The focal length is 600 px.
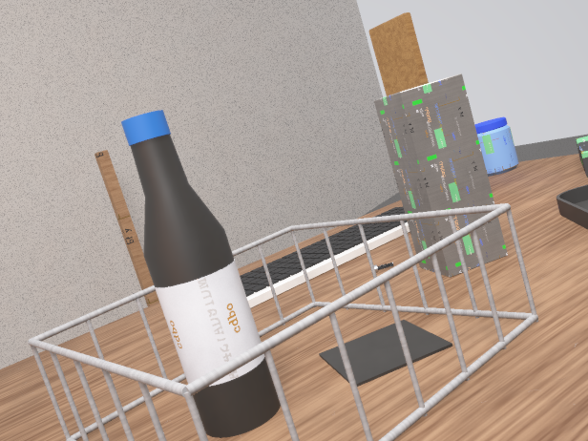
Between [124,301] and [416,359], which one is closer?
[416,359]

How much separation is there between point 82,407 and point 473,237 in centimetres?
39.9

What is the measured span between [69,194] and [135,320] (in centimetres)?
204.8

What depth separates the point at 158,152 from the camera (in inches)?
16.16

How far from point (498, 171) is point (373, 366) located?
2.559ft

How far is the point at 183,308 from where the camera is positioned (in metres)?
0.411

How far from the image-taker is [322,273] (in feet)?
2.611

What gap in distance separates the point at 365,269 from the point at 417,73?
152.6cm

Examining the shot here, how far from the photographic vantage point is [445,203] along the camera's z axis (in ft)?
2.023

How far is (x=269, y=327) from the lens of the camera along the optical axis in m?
0.624

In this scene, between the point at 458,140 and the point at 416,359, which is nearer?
the point at 416,359

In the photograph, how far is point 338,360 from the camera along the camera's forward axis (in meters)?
0.494

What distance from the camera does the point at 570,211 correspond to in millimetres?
688

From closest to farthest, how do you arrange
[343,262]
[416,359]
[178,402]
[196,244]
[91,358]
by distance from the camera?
[91,358]
[196,244]
[416,359]
[178,402]
[343,262]

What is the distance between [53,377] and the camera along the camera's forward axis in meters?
0.703

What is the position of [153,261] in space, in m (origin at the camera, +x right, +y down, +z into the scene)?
(-0.096, 0.028, 0.412)

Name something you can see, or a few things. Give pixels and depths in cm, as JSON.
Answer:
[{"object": "jar", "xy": [496, 146], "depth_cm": 113.2}, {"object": "bottle", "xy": [199, 286], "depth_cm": 40.8}, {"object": "box", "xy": [440, 169], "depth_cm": 61.3}, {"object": "tile", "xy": [384, 351], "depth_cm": 48.3}]

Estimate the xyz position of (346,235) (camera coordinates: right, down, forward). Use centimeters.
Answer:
(8.0, 2.3, 92.2)
